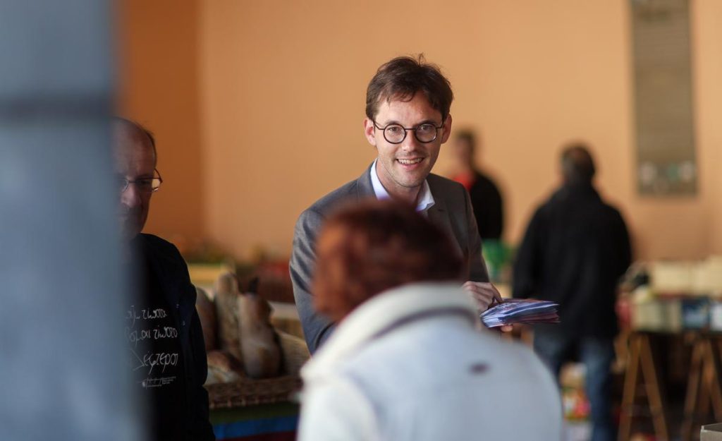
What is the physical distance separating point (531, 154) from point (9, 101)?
23.4 ft

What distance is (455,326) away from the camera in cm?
126

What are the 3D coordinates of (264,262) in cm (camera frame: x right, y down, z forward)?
(-88, 39, 946)

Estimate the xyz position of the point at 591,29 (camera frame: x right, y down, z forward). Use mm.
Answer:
(1670, -1382, 7488)

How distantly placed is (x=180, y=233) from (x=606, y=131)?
211 inches

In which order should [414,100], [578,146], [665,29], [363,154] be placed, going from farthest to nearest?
[363,154]
[665,29]
[578,146]
[414,100]

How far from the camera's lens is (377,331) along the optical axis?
1.23 meters

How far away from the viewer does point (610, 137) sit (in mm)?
7383

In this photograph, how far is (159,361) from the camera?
207cm

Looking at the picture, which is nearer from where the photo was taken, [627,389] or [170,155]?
[627,389]

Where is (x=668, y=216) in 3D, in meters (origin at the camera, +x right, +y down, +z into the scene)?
(2.10, -0.02, 7.09)

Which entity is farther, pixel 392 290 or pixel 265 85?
pixel 265 85

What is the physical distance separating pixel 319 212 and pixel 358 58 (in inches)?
302

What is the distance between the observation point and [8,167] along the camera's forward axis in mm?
1073

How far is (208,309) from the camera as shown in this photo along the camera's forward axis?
117 inches

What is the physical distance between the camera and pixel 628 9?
722cm

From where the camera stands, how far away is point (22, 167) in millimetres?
1075

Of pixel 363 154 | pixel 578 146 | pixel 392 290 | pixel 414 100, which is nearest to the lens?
pixel 392 290

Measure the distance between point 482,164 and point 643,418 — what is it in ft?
9.13

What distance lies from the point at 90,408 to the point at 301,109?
9261 millimetres

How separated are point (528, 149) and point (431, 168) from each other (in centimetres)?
596

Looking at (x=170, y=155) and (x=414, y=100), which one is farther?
(x=170, y=155)

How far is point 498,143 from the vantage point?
824cm
